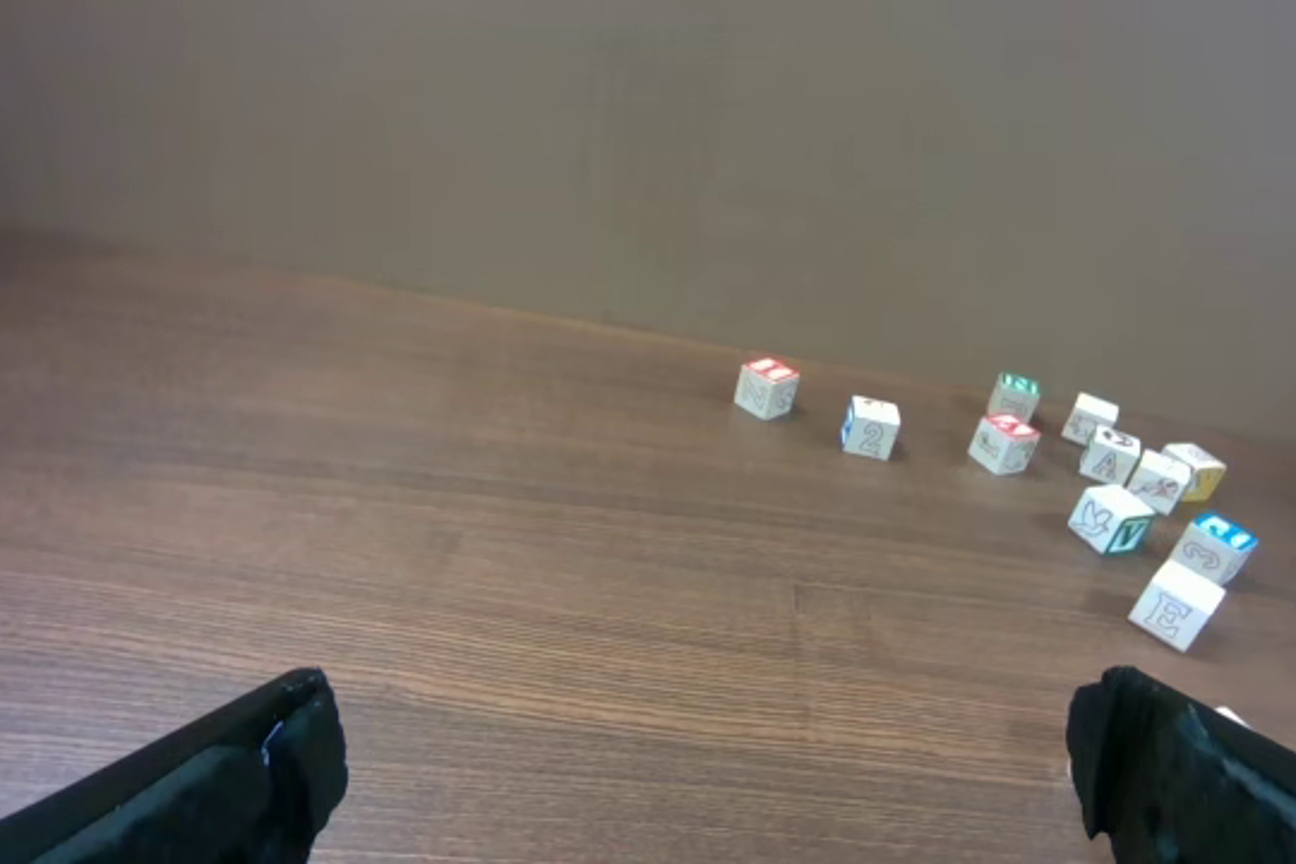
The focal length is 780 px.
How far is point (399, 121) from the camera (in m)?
0.532
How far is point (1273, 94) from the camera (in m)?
0.530
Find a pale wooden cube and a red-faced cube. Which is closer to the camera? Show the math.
Pale wooden cube: at (1179, 601), depth ≈ 39.3 cm
Red-faced cube: at (1002, 445), depth ≈ 52.0 cm
Comparison: 39.3 < 52.0
Answer: pale wooden cube
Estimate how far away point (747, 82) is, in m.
0.523
